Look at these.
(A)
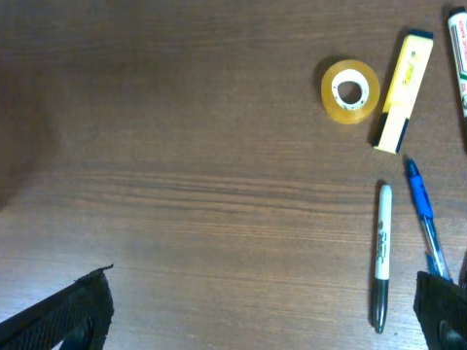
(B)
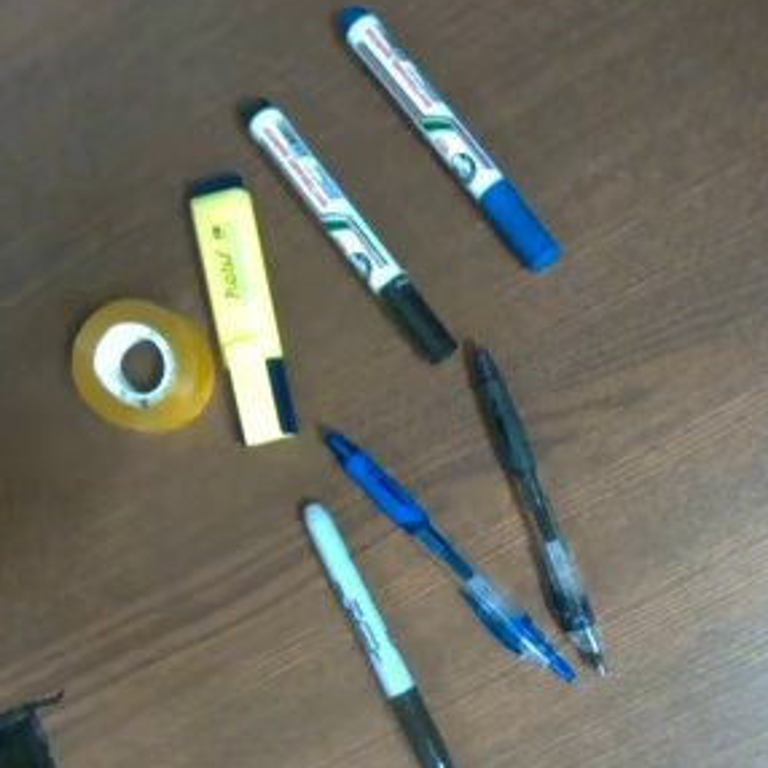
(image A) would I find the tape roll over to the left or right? right
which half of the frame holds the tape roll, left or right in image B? left
